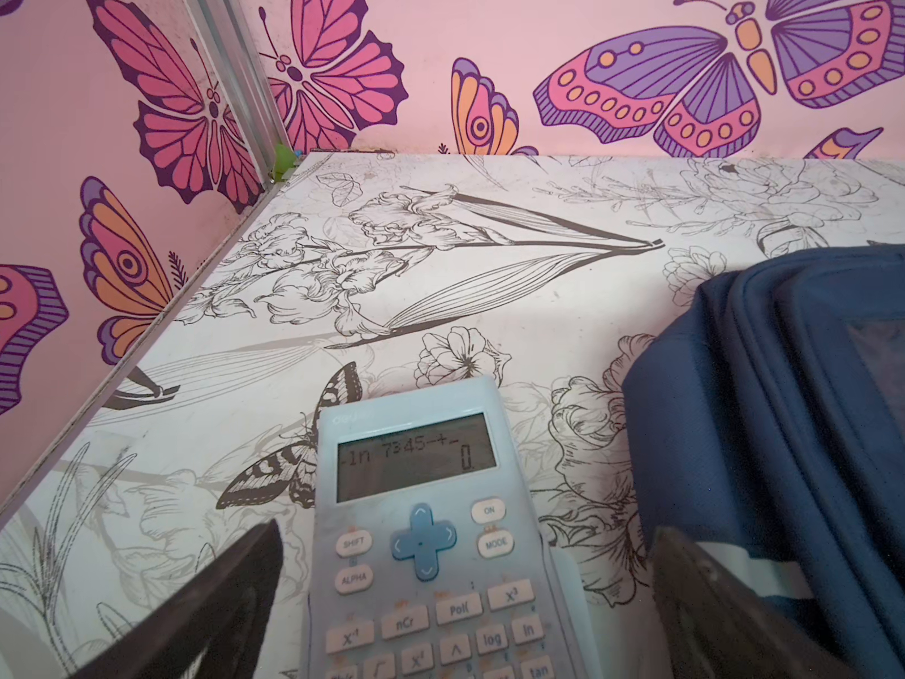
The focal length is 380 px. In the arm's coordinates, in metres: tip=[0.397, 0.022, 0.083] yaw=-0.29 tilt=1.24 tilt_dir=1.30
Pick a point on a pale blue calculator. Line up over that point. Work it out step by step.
Pale blue calculator: pixel (430, 529)
Going straight down, the gripper lands at: (465, 587)
Error right in the picture ≈ -0.012 m
Error up in the picture ≈ 0.016 m
Picture right, in the arm's axes = (cos(yaw), sin(yaw)) = (cos(-0.29), sin(-0.29)) = (0.958, -0.286)
Picture up, in the arm's axes = (-sin(yaw), cos(yaw)) = (0.286, 0.958)
Move = error right * picture right + error up * picture up = -0.012 * (0.958, -0.286) + 0.016 * (0.286, 0.958) = (-0.007, 0.019) m
Target = tip + move = (0.397, 0.022) + (-0.007, 0.019) = (0.390, 0.041) m
Length of the move = sqrt((-0.007)^2 + 0.019^2) = 0.02025 m
Lined up before the move (within 0.02 m)? 0.02025 >= 0.02, so no
